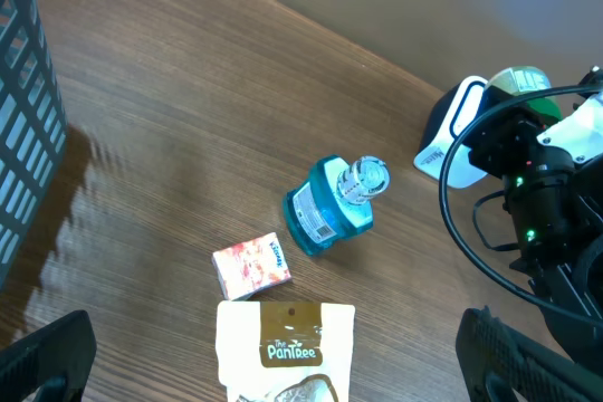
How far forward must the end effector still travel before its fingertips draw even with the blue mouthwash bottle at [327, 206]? roughly 21.5 centimetres
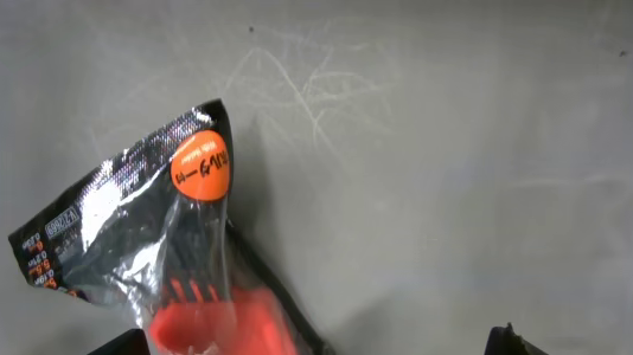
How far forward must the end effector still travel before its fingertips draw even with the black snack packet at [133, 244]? roughly 1.9 centimetres
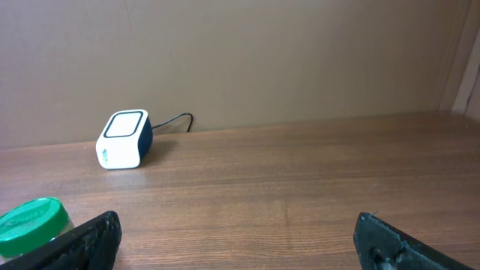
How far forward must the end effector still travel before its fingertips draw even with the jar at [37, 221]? roughly 11.9 centimetres
